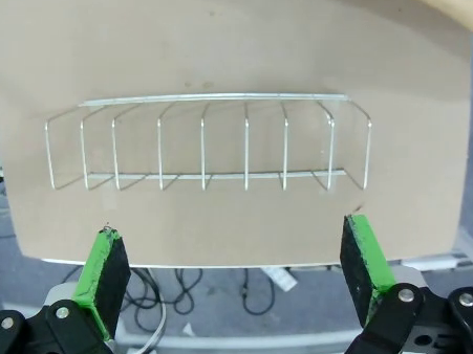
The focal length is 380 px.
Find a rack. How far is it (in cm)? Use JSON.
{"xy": [281, 110], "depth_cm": 41.2}
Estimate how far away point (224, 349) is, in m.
1.54
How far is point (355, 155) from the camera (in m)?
0.42
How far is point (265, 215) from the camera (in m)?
0.44
